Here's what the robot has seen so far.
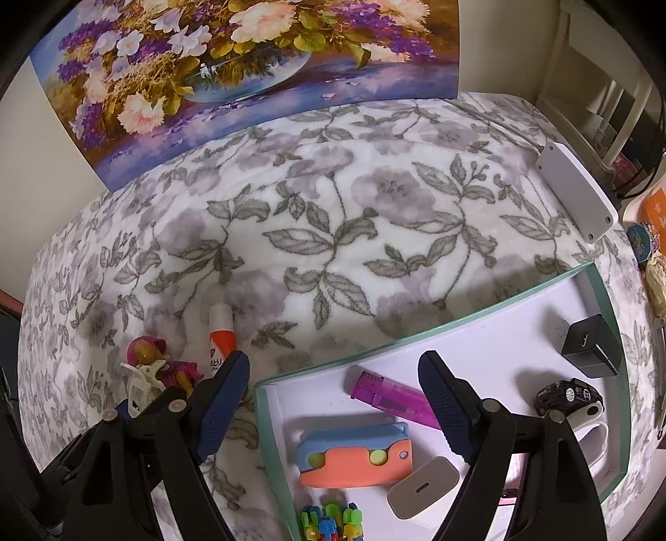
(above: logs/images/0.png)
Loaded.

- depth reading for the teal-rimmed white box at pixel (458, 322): 14.4 cm.
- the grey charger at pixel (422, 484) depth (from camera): 10.4 cm.
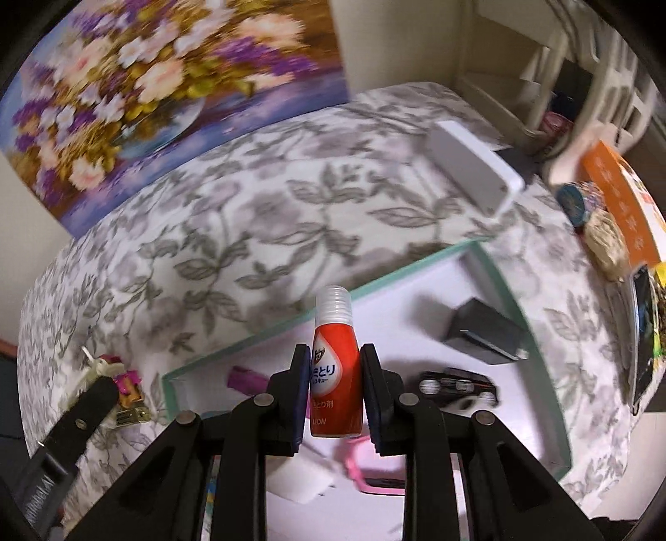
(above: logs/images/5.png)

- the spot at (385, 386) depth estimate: 8.5 cm.
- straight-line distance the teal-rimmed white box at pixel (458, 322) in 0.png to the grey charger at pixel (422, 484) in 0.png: 10.0 cm.
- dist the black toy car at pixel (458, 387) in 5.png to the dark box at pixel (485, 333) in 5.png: 4.0 cm.
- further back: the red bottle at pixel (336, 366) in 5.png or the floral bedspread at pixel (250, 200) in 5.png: The floral bedspread.
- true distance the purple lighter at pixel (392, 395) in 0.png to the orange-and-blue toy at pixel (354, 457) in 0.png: 4.6 cm.
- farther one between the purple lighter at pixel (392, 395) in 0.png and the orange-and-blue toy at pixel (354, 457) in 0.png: The purple lighter.
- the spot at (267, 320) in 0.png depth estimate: 18.7 cm.
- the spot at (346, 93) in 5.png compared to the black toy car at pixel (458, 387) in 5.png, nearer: The black toy car at pixel (458, 387) in 5.png.
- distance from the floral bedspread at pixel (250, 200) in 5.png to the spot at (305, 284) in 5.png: 12.2 cm.
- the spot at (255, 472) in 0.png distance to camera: 14.7 cm.
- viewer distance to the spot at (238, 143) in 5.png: 30.7 cm.
